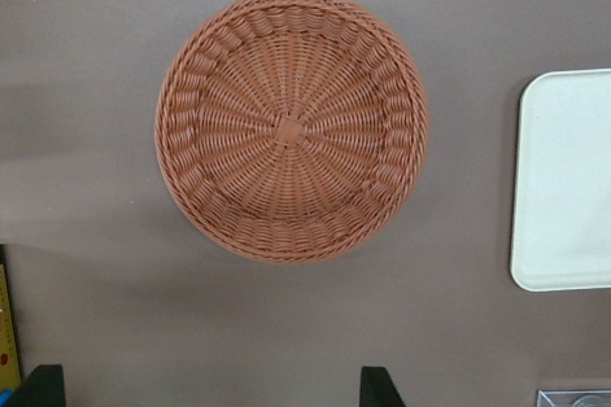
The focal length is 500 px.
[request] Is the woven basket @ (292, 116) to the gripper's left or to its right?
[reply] right
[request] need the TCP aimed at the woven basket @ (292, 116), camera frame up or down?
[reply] up
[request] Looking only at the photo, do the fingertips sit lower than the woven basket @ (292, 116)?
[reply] yes
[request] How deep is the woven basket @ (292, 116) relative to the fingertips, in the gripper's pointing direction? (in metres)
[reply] around 0.436 m
